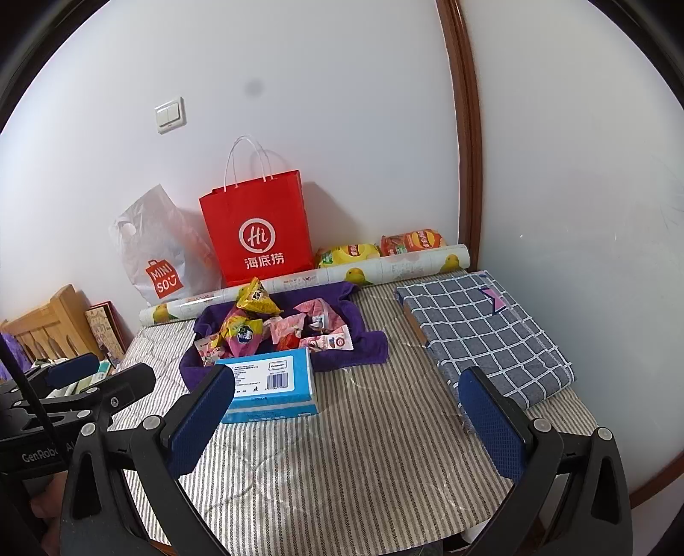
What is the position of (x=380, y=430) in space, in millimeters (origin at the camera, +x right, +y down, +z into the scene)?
(44, 188, 318)

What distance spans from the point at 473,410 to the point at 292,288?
520mm

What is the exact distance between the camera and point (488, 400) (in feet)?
0.26

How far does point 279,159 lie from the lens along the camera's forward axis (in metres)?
0.60

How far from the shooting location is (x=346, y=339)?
0.40 meters

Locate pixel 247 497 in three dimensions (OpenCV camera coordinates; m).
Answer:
(-0.126, 0.260, 0.239)

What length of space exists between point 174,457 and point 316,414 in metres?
0.32

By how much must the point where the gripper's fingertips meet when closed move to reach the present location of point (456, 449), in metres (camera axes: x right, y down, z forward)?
(0.140, 0.168, 0.146)

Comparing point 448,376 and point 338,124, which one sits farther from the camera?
point 338,124

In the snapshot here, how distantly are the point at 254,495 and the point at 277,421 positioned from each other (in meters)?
0.12

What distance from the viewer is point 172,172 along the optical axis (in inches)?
21.64

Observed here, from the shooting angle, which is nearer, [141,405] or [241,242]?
[141,405]

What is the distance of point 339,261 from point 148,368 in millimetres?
559

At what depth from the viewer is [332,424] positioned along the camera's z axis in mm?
336

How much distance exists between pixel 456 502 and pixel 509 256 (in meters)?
0.61

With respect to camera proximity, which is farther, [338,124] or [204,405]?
[338,124]

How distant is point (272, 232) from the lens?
562 millimetres

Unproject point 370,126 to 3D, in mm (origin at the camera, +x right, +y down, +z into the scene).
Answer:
(61, -430, 590)

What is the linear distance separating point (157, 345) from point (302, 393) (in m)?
0.44

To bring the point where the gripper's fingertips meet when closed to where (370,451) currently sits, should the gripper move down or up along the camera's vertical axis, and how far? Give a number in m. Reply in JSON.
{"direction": "down", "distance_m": 0.170}

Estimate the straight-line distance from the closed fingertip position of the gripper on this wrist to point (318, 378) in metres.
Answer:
0.30

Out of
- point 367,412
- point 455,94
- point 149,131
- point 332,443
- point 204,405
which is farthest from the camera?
point 455,94

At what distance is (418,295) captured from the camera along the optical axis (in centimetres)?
51.2

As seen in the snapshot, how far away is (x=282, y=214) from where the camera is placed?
1.791 feet

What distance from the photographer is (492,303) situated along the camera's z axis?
476mm

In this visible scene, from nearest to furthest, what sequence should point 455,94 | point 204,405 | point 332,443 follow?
point 204,405 → point 332,443 → point 455,94

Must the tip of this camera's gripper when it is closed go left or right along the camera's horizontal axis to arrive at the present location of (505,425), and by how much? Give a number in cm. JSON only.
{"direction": "right", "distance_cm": 5.0}
